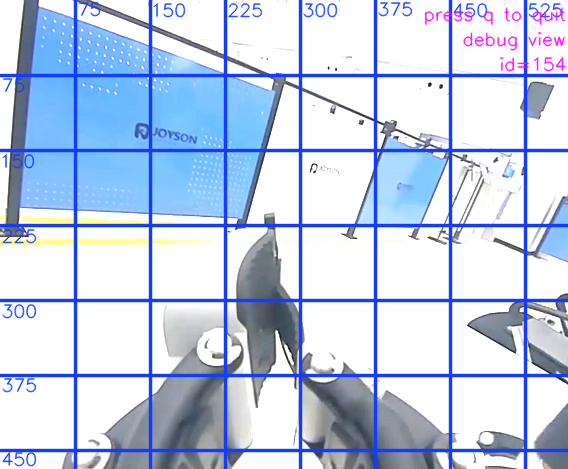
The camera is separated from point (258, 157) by 8.9 feet.
